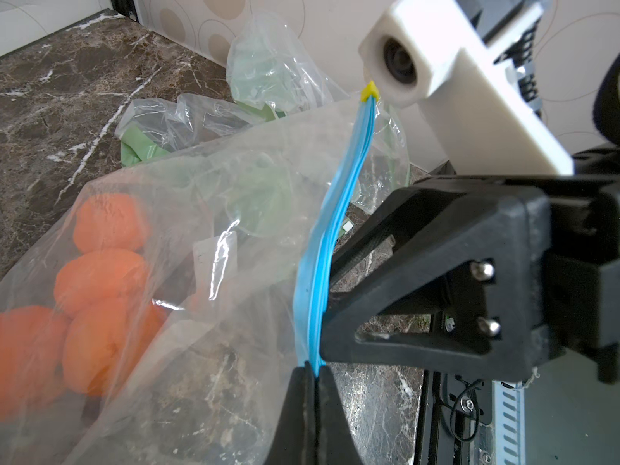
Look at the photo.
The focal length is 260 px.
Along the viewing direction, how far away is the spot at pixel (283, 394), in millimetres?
Its depth is about 277 mm.
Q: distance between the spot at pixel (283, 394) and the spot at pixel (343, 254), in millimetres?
They're about 216 mm apart.
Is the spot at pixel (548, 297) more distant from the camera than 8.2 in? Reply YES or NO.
NO
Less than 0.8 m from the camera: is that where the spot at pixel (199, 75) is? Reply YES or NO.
YES
